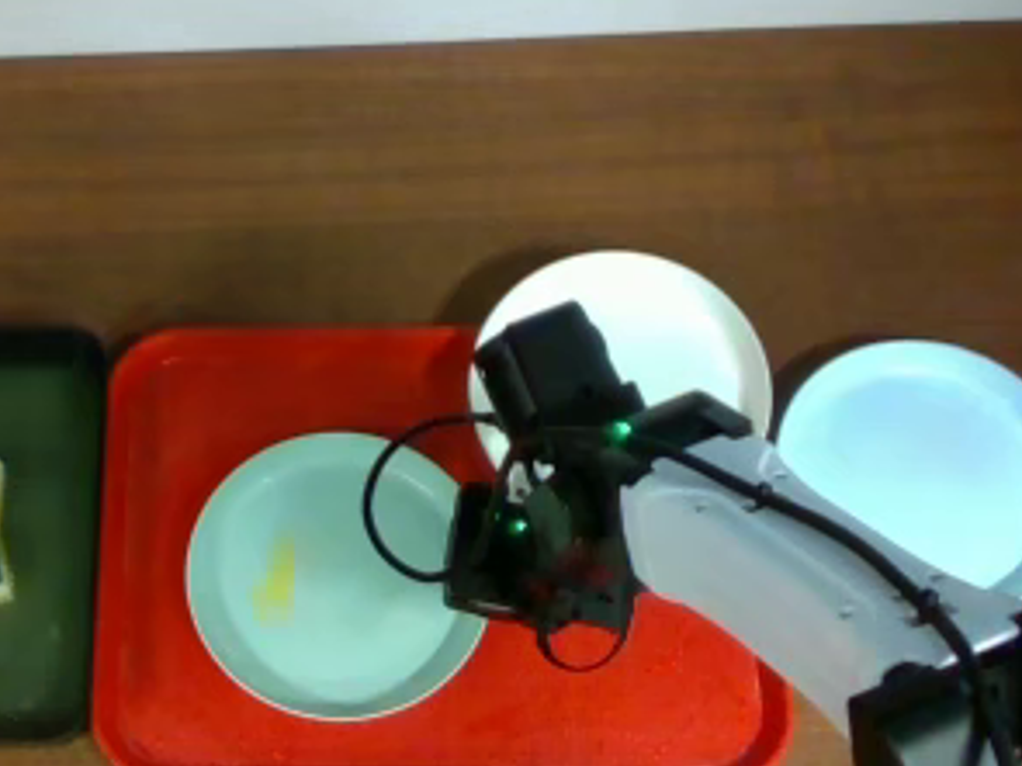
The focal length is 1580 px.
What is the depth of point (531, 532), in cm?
79.0
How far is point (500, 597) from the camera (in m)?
0.831
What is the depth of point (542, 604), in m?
0.824
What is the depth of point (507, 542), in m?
0.826
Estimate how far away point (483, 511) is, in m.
0.842
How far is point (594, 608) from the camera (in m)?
0.840
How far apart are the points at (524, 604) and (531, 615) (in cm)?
0.7
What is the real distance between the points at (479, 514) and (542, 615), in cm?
6.2
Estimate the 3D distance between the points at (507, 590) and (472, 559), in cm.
2.4
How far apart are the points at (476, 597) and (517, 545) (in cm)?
3.8
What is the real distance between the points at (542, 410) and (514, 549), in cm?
9.4
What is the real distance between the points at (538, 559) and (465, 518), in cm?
6.4
